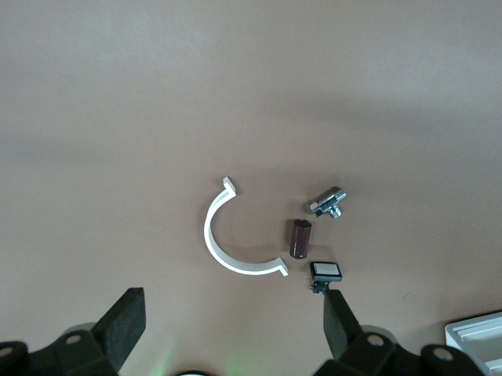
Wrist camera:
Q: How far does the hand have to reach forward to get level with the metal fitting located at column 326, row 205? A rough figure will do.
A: 320 mm
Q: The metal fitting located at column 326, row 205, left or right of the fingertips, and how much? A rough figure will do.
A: Right: 126 mm
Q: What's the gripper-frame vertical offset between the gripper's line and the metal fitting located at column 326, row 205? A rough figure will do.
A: Up: 12 mm
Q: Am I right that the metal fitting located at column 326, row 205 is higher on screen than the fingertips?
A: Yes
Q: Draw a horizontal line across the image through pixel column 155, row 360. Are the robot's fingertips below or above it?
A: Above
